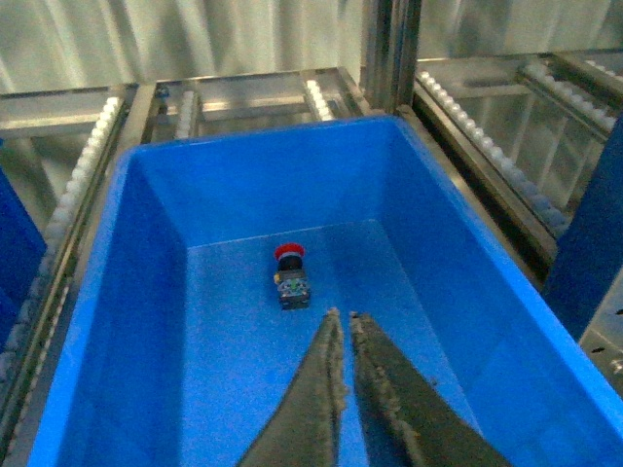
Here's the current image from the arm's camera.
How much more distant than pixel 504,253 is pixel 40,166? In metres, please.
0.733 metres
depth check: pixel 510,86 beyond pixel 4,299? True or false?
true
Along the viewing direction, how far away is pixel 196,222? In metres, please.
0.535 metres
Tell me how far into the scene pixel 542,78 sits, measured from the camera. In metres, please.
0.994 metres
